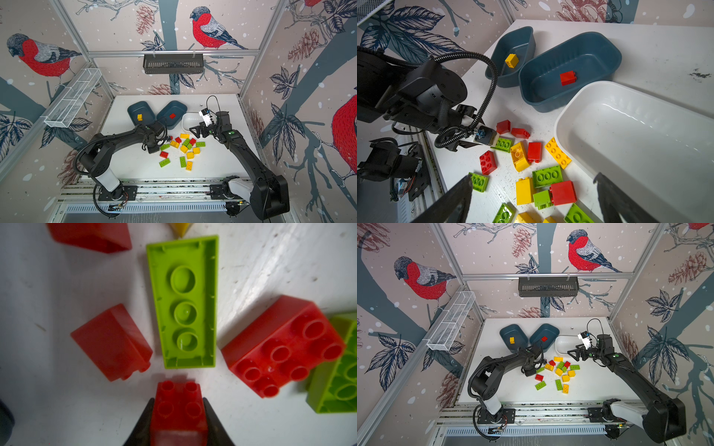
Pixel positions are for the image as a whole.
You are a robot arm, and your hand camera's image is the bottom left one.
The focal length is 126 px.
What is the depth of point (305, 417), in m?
0.107
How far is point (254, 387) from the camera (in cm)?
7.4
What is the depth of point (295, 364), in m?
0.064
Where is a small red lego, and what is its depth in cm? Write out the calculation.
Location: (178, 415)
Endpoints: (152, 413), (205, 413)
Span in pixels = 205 - 152 = 53 px
Physical span ≈ 3.2 cm
Distance = focal length · physical span / span in pixels = 126 · 3.2 / 53 = 7.6 cm
